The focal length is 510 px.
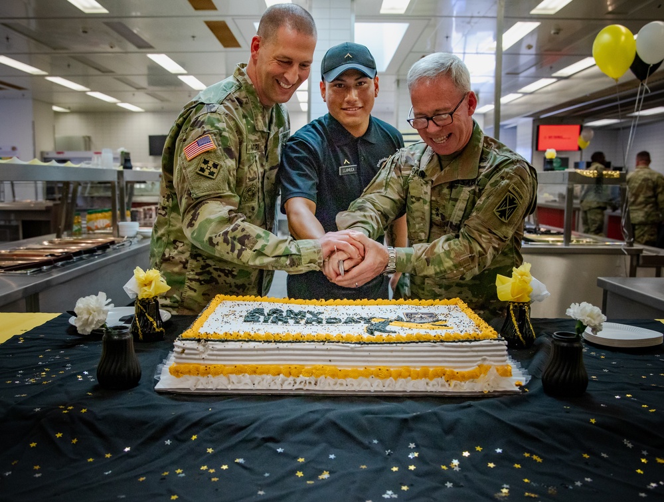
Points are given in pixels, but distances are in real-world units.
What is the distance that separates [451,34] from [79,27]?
17.8 feet

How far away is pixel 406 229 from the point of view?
2404 mm

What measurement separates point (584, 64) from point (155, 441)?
10532 millimetres

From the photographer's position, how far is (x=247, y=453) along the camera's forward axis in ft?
3.31

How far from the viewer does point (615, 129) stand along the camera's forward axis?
58.7 feet

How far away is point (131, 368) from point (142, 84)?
1146 centimetres

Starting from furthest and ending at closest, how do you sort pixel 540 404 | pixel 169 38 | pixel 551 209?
pixel 169 38 > pixel 551 209 > pixel 540 404

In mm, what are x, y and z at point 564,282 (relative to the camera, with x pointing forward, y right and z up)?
(4262, 1960, -268)

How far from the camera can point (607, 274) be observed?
14.0 feet

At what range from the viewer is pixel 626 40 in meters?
4.38

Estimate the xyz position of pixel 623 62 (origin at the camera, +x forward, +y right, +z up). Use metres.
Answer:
(4.44, 2.55, 1.65)

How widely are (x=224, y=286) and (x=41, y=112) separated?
47.0 ft

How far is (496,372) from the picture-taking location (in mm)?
1280

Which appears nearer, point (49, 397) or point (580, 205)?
point (49, 397)

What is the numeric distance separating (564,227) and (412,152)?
9.01 ft

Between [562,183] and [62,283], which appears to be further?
[562,183]

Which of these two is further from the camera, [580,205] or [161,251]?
[580,205]

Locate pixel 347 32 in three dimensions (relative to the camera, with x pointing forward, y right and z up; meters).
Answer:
(4.89, 0.15, 2.10)

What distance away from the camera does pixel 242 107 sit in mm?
2027

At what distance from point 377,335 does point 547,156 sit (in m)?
5.04

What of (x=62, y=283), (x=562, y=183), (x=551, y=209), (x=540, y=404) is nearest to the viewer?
(x=540, y=404)

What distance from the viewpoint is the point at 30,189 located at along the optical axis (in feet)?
43.3

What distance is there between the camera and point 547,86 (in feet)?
37.3
